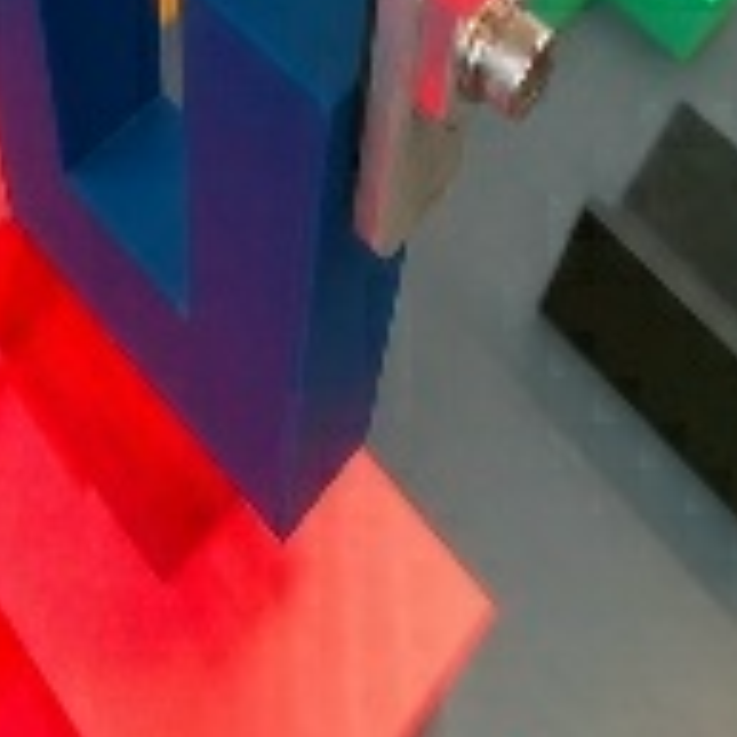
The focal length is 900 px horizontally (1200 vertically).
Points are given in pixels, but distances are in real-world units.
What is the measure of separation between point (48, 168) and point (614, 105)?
304 millimetres

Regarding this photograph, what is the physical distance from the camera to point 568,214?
0.39 metres

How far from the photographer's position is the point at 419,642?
0.800 feet

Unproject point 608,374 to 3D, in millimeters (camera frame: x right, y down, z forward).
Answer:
(91, 1, 358)

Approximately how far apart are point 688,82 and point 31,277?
0.32m

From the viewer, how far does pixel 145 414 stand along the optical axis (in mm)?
275

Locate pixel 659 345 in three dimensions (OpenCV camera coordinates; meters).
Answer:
(0.103, -0.007, 0.334)

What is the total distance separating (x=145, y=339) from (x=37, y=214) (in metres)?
0.04

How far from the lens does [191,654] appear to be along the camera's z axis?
230 millimetres

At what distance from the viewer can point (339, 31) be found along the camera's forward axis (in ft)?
0.42

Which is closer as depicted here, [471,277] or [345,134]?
[345,134]

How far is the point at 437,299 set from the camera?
360mm

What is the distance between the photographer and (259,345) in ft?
0.54

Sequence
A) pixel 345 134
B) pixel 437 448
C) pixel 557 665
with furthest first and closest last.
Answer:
pixel 437 448
pixel 557 665
pixel 345 134

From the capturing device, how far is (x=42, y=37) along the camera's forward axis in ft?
0.55

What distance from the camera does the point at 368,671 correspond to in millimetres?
238

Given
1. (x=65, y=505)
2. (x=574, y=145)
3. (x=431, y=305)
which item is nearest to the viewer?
(x=65, y=505)

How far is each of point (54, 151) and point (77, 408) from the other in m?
0.10

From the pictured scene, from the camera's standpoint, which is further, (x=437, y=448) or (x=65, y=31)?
(x=437, y=448)

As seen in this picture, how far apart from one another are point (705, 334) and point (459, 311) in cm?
8.9

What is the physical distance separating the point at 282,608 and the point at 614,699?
0.415 ft

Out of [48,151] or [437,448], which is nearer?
[48,151]

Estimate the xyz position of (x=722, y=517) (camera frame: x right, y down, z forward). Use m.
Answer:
(0.127, 0.040, 0.345)
